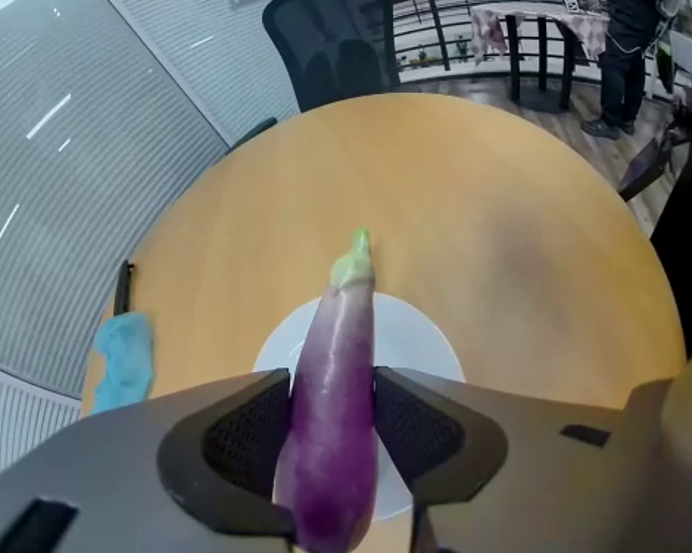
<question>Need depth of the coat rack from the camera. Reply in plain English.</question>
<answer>I can't answer that: there isn't a coat rack in the photo.</answer>
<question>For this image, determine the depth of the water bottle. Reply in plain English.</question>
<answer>I can't answer that: there isn't a water bottle in the photo.</answer>
